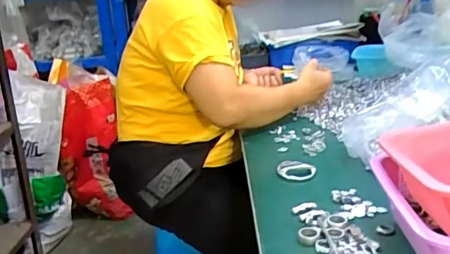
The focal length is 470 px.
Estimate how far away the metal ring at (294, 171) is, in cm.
77.2
